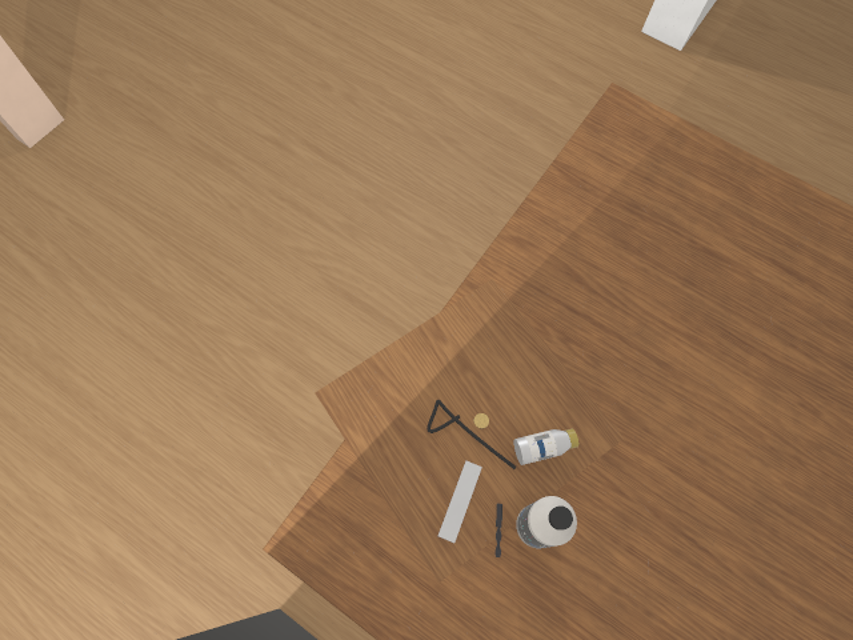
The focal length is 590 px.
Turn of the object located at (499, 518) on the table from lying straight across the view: 85 deg
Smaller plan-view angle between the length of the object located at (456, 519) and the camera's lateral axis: 68 deg
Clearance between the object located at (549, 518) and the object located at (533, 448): 60 mm
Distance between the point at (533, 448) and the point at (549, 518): 161 mm
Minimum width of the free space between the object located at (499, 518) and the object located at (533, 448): 69 mm
